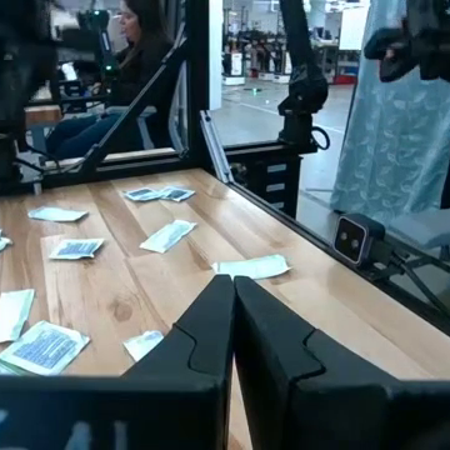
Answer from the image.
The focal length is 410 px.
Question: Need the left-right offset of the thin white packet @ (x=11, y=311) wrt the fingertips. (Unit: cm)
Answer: 19.6 cm to the left.

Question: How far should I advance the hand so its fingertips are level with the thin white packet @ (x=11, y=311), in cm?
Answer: 24.4 cm.

